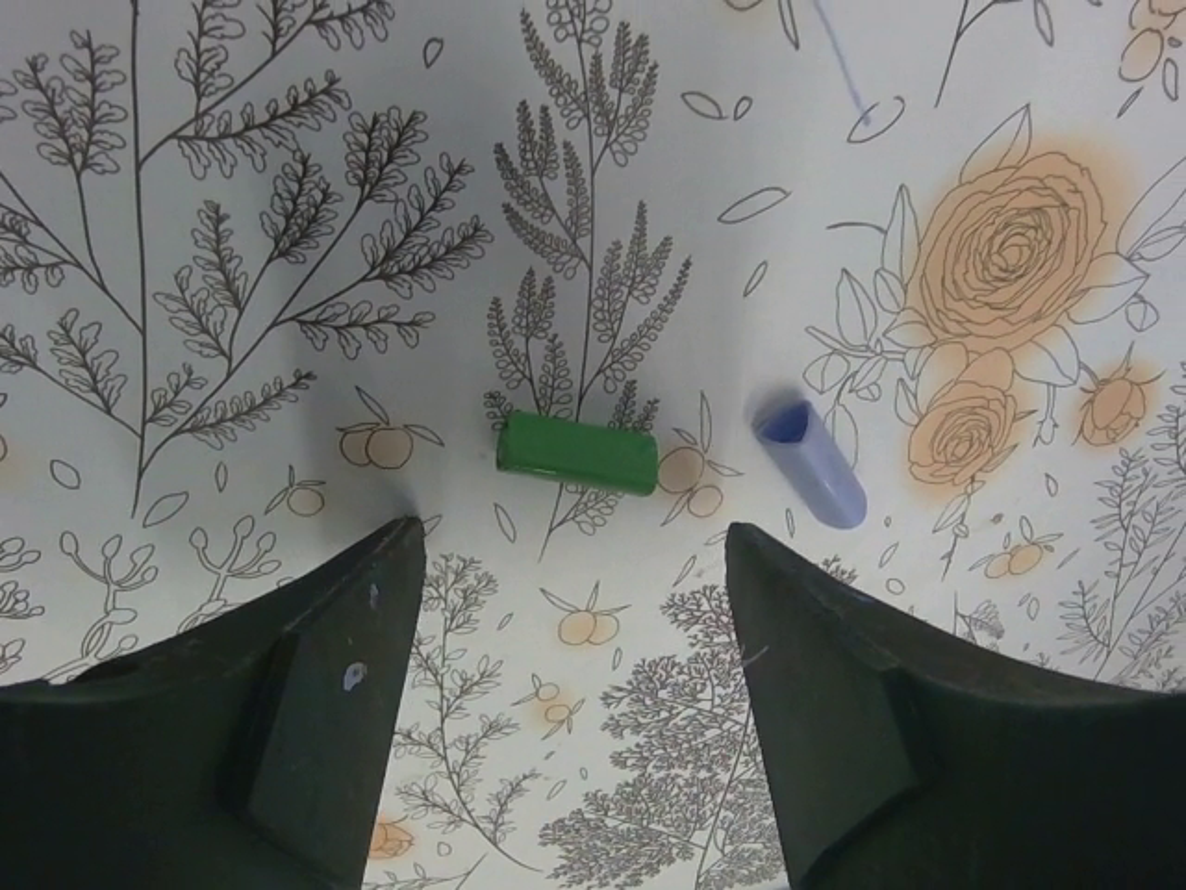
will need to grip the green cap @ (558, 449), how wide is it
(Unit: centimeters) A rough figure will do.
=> 1 centimeter, roughly.
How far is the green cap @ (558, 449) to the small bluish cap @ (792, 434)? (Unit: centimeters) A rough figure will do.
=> About 5 centimeters.
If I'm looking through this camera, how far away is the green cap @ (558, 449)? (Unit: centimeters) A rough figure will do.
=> 14 centimeters or so.
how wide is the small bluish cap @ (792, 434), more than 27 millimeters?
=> No
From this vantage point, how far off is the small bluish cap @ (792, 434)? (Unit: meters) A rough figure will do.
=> The camera is 0.15 meters from the small bluish cap @ (792, 434).
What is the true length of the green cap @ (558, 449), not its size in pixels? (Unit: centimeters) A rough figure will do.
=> That's around 3 centimeters.
